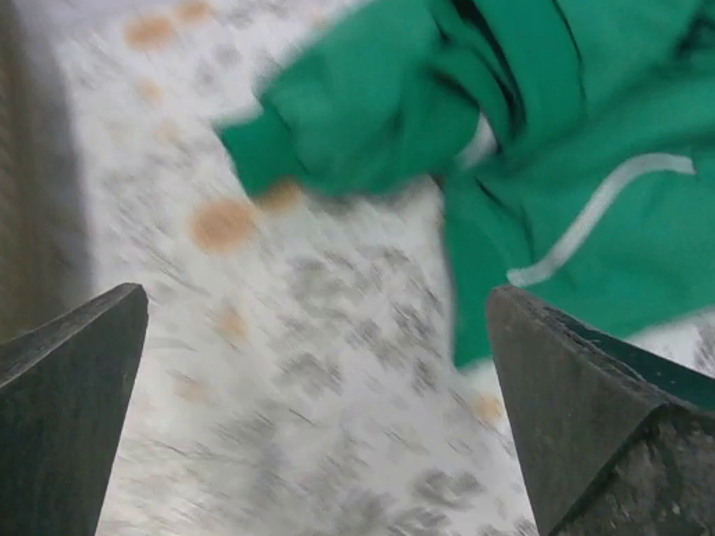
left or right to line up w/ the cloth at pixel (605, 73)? right
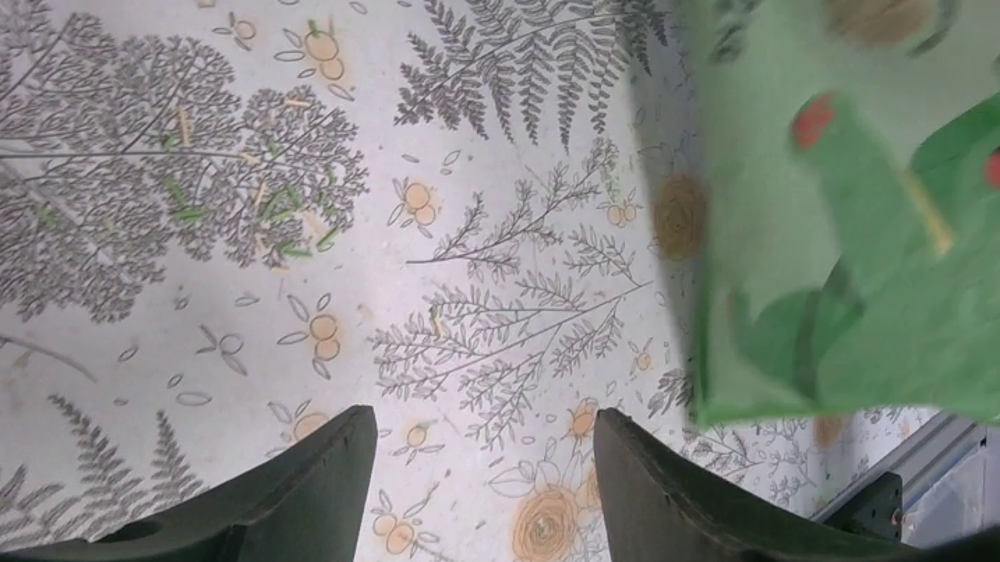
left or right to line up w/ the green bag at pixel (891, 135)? right
